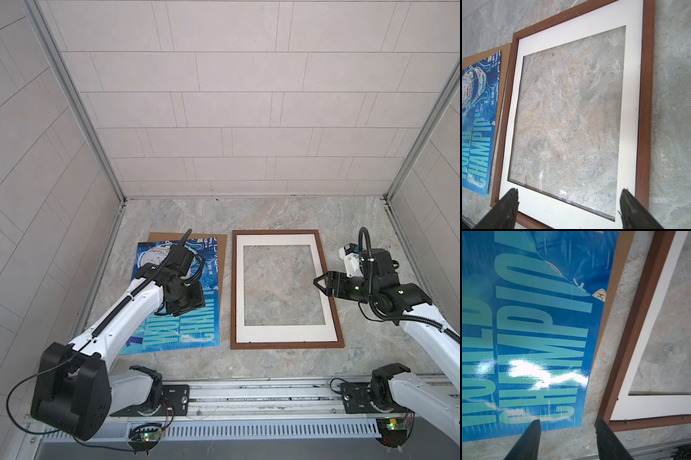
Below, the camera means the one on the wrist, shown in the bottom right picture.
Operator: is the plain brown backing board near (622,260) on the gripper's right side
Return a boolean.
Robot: True
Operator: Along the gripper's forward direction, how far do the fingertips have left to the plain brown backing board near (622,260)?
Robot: 12cm forward.
